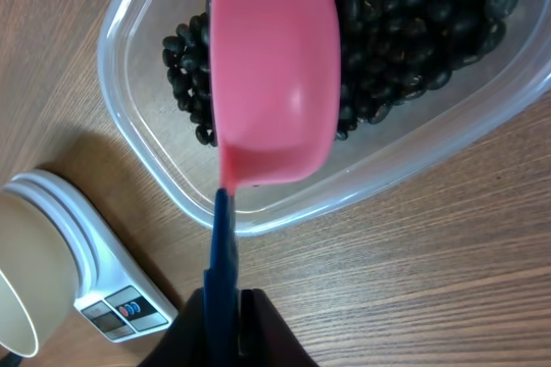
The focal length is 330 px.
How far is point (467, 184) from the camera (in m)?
0.166
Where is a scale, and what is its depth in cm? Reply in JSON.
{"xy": [121, 302], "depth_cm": 34.7}
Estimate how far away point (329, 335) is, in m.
0.257
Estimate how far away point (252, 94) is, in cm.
12.4
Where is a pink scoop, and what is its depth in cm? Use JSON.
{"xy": [276, 36], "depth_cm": 11.8}
